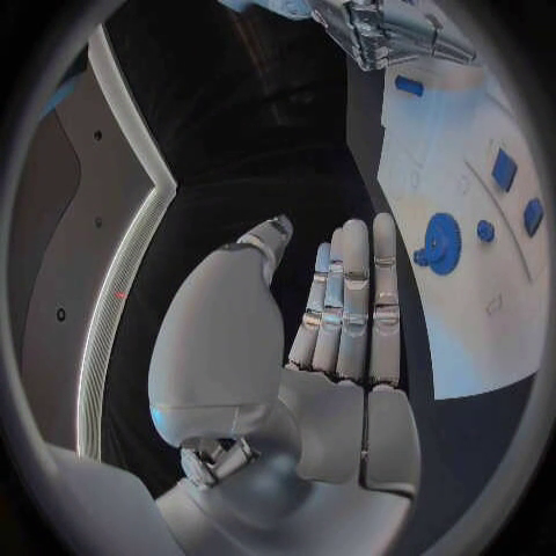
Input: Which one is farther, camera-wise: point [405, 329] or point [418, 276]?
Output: Point [405, 329].
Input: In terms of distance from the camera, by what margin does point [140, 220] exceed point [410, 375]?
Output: Around 38.3 inches.
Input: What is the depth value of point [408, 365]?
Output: Around 8.4 inches.
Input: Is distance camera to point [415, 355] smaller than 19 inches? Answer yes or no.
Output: Yes.
